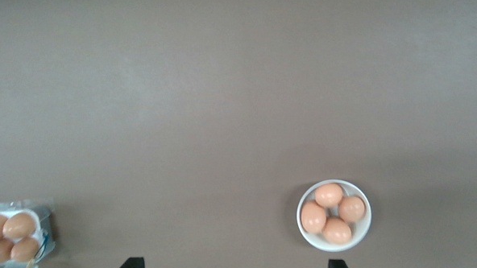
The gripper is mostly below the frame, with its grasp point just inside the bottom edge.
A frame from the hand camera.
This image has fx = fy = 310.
Query: How much farther forward along the approach axis is the white bowl seen at column 360, row 234 than the fingertips? Roughly is fine.
Result: 33 centimeters.
Query: Does reaching the white bowl seen at column 360, row 234 mean moving the hand left or right?
Result: Right, as far as I can tell.
